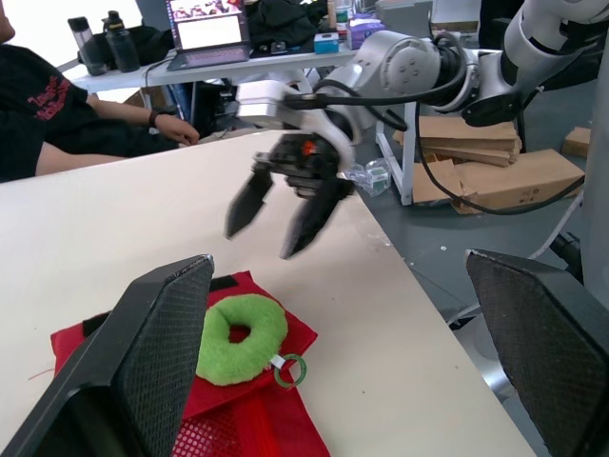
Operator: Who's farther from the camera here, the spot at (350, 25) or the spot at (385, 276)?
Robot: The spot at (350, 25) is deeper.
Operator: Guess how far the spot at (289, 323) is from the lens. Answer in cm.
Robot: About 29.8 centimeters.
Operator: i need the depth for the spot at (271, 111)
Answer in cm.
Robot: The camera is 26.2 centimeters from the spot at (271, 111).
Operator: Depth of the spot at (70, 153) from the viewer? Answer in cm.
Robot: 95.0 centimeters from the camera.
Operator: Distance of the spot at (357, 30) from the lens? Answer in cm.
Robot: Estimated at 119.1 centimeters.
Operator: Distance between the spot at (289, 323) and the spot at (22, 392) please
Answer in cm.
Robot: 23.0 centimeters or so.
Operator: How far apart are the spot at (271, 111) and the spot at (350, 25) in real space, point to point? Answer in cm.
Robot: roughly 111.7 centimeters
